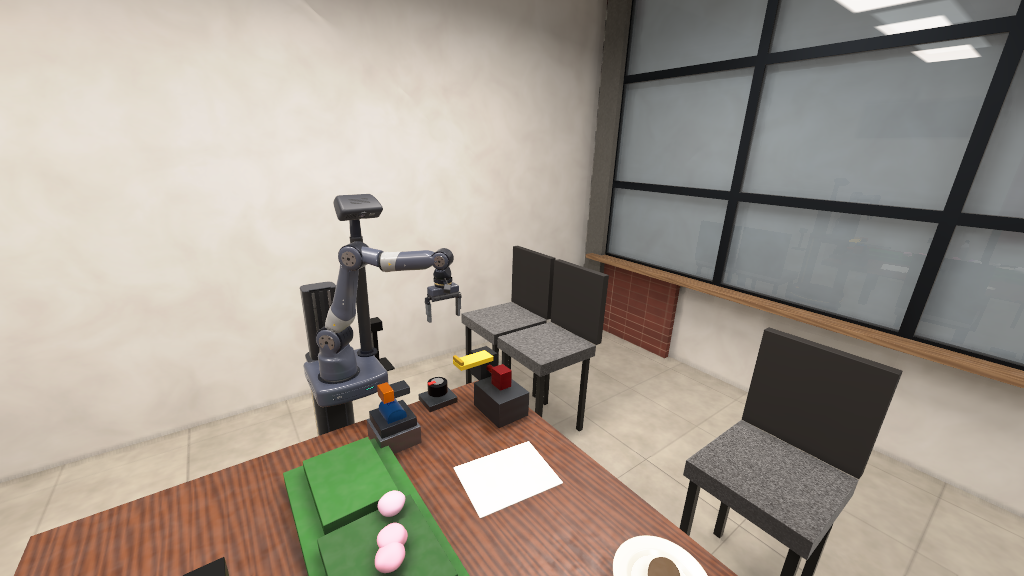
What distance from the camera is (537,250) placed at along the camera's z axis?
4.24 m

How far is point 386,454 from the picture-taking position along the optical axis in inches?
57.27

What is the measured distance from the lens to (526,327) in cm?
294.0

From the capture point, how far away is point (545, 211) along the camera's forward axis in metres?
4.16

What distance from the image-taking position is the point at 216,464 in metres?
2.48

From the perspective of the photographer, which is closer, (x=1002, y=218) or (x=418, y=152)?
(x=1002, y=218)

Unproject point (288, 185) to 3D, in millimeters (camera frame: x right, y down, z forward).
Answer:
(-1523, -698, 2736)

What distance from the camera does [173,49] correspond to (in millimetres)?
2230

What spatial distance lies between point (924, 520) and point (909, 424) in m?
0.62

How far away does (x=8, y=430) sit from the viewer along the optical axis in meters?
2.26

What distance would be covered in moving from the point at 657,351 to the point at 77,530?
3923 mm

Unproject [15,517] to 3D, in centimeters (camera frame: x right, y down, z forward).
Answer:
(-258.9, 119.7, 209.5)

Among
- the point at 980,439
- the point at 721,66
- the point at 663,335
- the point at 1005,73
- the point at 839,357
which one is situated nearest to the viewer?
the point at 839,357

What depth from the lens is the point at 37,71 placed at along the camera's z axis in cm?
197.3

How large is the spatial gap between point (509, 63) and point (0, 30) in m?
2.94

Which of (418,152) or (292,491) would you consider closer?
(292,491)

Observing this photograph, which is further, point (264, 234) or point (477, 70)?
point (477, 70)

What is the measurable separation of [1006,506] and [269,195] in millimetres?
4874

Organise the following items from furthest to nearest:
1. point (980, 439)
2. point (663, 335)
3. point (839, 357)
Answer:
1. point (663, 335)
2. point (980, 439)
3. point (839, 357)

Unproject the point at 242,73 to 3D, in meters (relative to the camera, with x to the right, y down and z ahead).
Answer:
(-1.632, -1.299, 2.432)

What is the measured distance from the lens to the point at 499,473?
4.737 ft

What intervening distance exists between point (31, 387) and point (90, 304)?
547 mm

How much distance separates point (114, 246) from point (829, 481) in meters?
3.75
